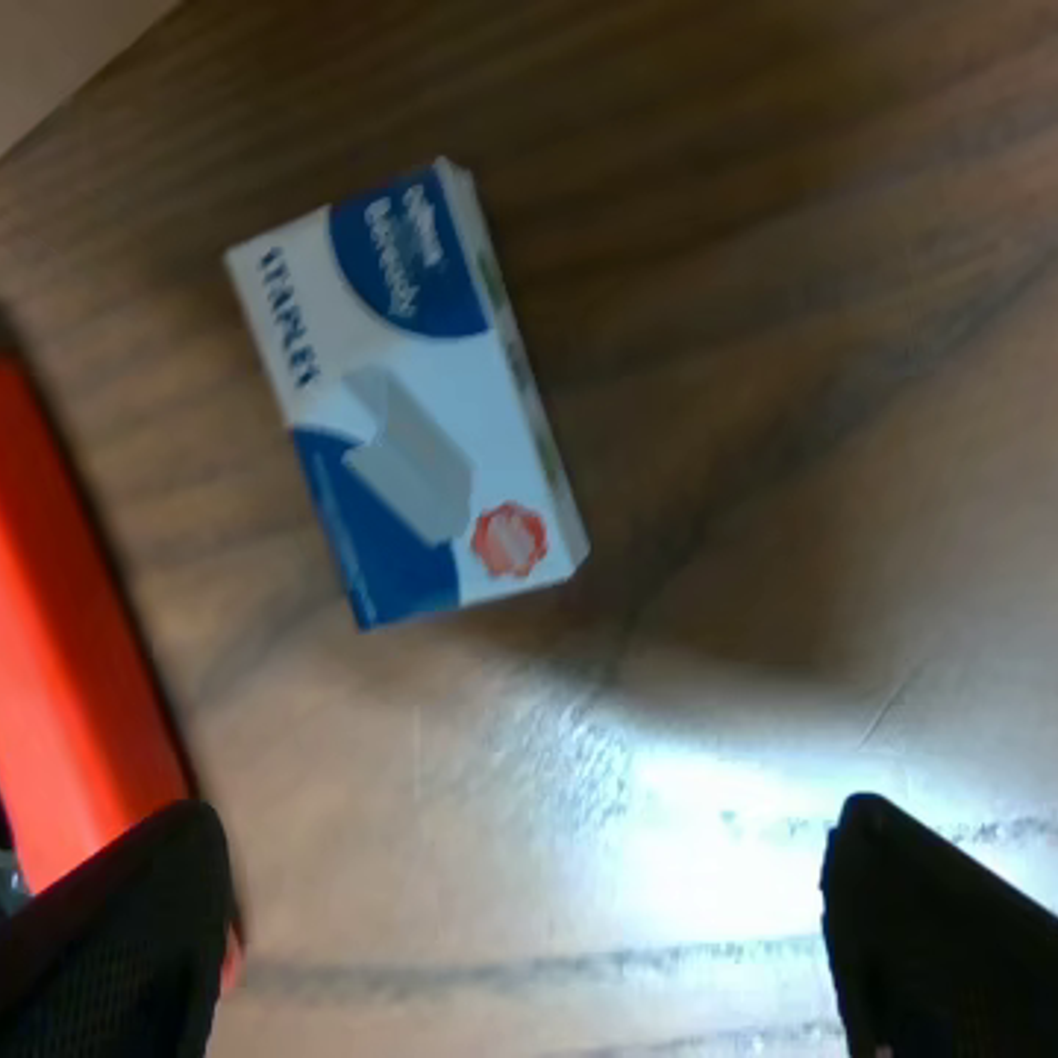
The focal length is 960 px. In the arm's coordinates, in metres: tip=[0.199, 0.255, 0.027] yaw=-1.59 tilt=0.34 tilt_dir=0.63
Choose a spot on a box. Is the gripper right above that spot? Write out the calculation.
Box: at (374, 304)
Spot straight below the gripper: (581, 730)
Offset right in the image ≈ -0.023 m
Offset up in the image ≈ 0.058 m
Image right, in the arm's axes = (cos(yaw), sin(yaw)) = (cos(-1.59), sin(-1.59)) = (-0.019, -1.000)
Image up, in the arm's axes = (-sin(yaw), cos(yaw)) = (1.000, -0.019)
Move = offset right × image right + offset up × image up = -0.023 × (-0.019, -1.000) + 0.058 × (1.000, -0.019) = (0.058, 0.022) m
Goal = tip + move = (0.199, 0.255) + (0.058, 0.022) = (0.257, 0.277) m
Distance to move = √(0.058² + 0.022²) = 0.062 m
Lined up (within 0.02 m)? 0.062 ≥ 0.02, so no
